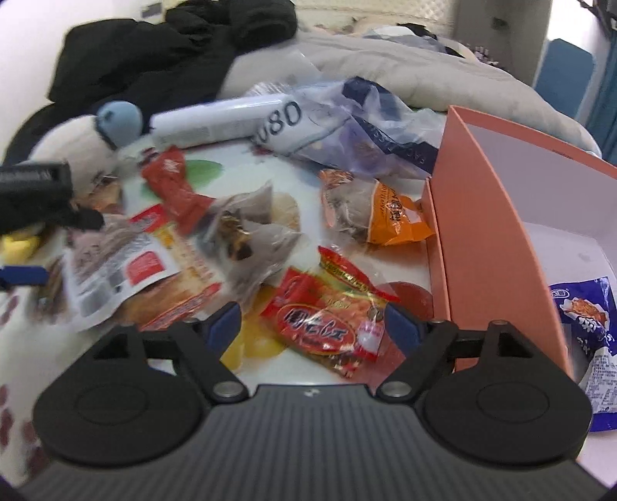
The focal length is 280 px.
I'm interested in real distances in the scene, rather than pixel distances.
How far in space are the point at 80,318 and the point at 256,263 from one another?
172mm

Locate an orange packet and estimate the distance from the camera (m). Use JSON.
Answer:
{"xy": [378, 215], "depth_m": 0.241}

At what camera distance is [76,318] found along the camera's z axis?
0.179 metres

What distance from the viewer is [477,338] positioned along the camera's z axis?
0.078m

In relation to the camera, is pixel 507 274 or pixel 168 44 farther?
pixel 168 44

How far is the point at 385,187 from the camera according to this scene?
0.874ft

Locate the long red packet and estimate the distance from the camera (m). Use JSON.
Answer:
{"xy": [173, 189], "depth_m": 0.267}

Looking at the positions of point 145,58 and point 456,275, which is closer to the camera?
point 456,275

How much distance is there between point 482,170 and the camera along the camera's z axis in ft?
0.496

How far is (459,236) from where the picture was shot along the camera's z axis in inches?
7.05

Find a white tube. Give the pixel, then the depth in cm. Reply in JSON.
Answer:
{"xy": [216, 119], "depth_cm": 34.9}

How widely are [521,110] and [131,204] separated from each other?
76.2 centimetres

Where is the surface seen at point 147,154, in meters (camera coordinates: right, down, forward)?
(-0.252, -0.126, 0.369)

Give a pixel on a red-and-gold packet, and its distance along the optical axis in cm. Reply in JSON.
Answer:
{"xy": [328, 308], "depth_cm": 19.6}

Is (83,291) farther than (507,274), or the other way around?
(83,291)

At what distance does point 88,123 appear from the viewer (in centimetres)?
24.5

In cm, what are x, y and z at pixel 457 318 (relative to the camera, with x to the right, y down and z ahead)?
(9.0, 5.1, 15.7)

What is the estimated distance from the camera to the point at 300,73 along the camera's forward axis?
1.352ft

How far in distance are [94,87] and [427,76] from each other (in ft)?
2.137

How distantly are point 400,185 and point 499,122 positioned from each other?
138 millimetres

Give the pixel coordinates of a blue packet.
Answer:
(590, 308)

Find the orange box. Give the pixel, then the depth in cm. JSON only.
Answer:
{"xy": [486, 246], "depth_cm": 13.7}

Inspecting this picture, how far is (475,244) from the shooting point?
15.2 cm
